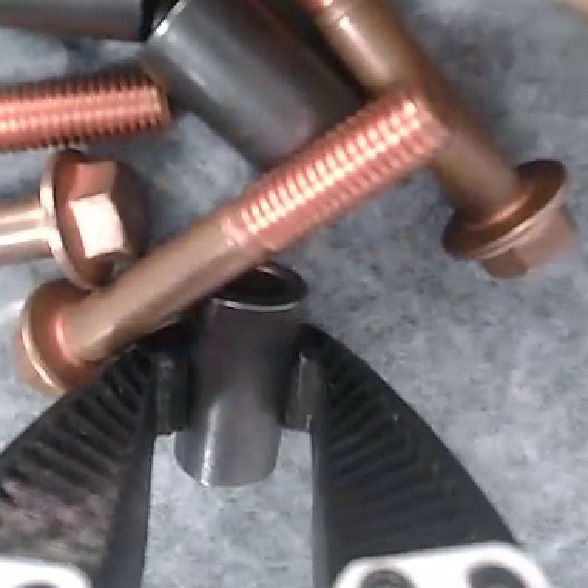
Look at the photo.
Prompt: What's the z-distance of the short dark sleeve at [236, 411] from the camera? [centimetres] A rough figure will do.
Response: 11 cm

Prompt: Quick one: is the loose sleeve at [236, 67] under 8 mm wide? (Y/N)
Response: N

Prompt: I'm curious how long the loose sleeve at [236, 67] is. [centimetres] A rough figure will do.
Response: 3 cm

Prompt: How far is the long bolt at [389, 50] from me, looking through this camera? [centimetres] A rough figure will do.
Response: 10 cm

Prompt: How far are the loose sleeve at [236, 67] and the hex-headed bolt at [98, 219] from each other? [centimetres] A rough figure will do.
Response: 3 cm

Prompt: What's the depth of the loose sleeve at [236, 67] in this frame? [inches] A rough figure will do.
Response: 4 in

